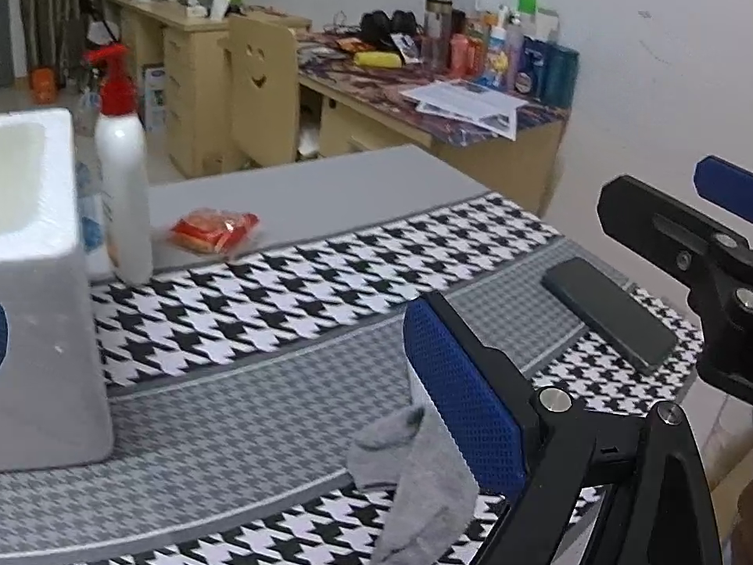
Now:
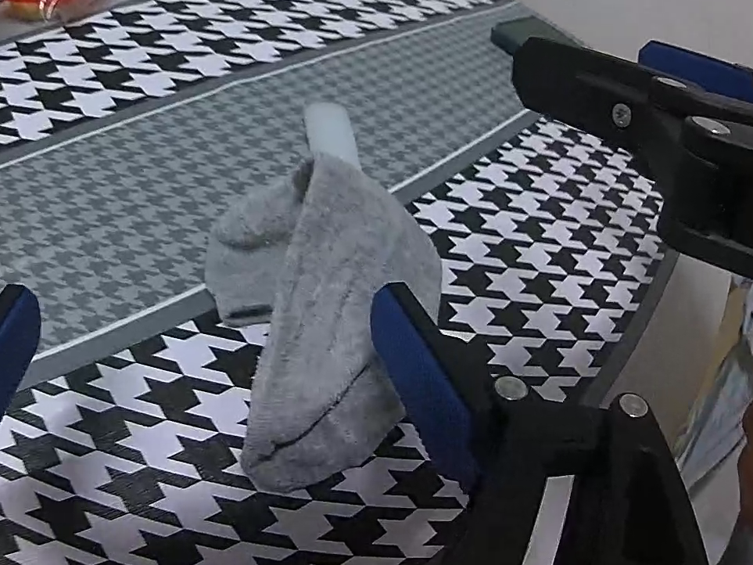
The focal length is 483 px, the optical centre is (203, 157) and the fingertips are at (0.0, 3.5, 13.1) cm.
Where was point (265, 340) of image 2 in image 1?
[383, 500]
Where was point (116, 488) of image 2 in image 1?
out of view
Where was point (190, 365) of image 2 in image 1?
[337, 514]
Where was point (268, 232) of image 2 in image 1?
[389, 441]
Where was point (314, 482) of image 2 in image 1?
out of view
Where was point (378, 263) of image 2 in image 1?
[451, 460]
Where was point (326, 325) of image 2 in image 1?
[421, 492]
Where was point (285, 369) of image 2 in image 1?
[400, 513]
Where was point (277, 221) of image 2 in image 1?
[395, 435]
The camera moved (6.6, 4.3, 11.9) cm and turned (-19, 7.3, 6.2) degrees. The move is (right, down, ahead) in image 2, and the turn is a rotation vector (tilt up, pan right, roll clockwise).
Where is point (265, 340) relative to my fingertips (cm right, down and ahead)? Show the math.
Same point in image 1: (383, 500)
Lens distortion: too large to triangulate
Depth by eye ≈ 15.6 cm
Right of the camera ≈ 2.1 cm
Down from the camera ≈ 6.3 cm
From the fingertips = (right, down, depth) - fingertips = (2.1, 6.3, 15.6) - (0.0, 3.5, 13.1) = (2.1, 2.8, 2.5) cm
Between the fingers? no
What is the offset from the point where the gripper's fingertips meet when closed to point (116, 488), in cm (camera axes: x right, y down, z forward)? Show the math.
Same point in image 1: out of view, so can't triangulate
Depth by eye ≈ 11.7 cm
Right of the camera ≈ -2.6 cm
Down from the camera ≈ 9.8 cm
From the fingertips = (right, down, depth) - fingertips = (-2.6, 9.8, 11.7) - (0.0, 3.5, 13.1) = (-2.6, 6.3, -1.4) cm
Between the fingers? no
